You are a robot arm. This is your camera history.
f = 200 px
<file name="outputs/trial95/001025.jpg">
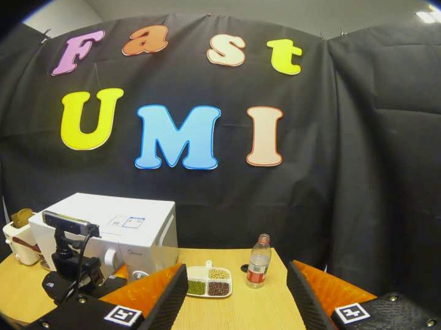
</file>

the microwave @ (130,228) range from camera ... 399 millimeters
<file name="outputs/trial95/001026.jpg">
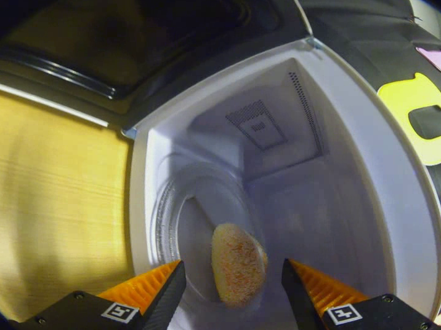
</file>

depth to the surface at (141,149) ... 200 millimeters
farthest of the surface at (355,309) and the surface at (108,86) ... the surface at (108,86)
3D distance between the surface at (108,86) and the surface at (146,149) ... 88 millimeters
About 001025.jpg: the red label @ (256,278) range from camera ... 454 millimeters
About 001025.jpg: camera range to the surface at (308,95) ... 859 millimeters
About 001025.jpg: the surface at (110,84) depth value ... 691 millimeters
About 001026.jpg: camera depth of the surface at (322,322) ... 51 millimeters
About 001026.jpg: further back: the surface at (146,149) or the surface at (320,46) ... the surface at (146,149)
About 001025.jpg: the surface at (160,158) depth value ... 766 millimeters
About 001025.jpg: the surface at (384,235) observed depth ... 497 millimeters
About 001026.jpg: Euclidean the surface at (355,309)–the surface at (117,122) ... 266 millimeters
